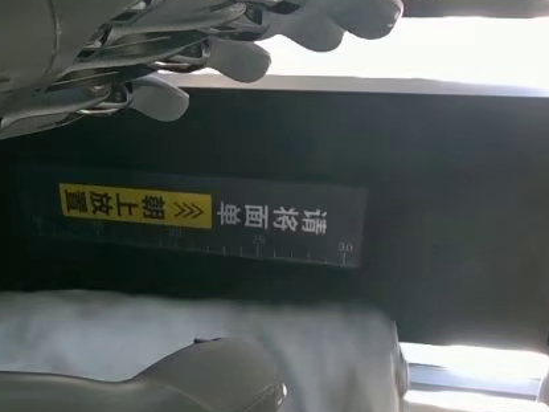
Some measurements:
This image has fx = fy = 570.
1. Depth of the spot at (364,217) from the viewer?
28.5 cm
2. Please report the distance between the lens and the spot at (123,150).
29.0 cm
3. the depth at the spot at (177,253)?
30.8 cm
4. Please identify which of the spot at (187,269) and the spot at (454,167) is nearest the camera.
the spot at (454,167)
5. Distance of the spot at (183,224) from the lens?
30.1 cm
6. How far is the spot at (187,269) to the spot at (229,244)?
3.0 cm
